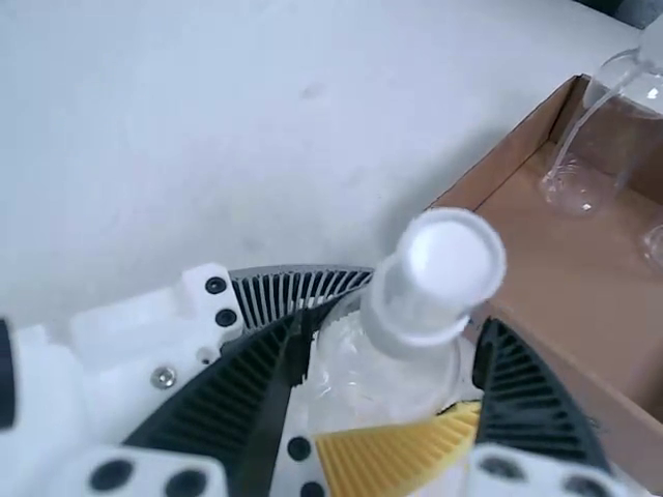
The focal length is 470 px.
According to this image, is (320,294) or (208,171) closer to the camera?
(320,294)

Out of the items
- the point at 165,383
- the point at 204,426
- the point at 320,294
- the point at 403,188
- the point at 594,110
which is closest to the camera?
the point at 204,426

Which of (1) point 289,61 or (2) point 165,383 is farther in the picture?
(1) point 289,61

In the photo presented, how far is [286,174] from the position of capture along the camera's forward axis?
0.980 ft

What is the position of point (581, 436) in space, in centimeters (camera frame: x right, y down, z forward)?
(4.4, 3.4, 8.5)

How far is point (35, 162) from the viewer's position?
30.8cm

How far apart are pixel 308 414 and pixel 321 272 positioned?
0.045 meters

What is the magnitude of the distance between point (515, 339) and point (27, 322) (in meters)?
0.255

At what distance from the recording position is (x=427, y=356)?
12.0cm

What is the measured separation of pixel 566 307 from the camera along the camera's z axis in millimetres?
252

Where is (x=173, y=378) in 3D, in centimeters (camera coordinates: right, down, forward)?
(-4.3, 3.3, 12.0)

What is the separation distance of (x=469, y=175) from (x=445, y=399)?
13.8cm

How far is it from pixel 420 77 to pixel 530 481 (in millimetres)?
308

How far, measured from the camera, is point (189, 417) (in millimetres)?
87

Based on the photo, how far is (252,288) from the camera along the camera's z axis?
143 millimetres

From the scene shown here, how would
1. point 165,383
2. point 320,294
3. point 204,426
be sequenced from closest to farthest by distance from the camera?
point 204,426 → point 165,383 → point 320,294

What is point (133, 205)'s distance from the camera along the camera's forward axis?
290 millimetres

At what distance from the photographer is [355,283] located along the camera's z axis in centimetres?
15.6

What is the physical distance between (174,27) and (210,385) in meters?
0.353

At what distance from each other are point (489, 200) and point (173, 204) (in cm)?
19.4

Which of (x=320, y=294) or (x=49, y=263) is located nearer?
(x=320, y=294)

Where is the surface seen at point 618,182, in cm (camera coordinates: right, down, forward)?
(15.1, -3.6, 25.4)

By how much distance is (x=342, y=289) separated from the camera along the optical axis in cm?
15.3
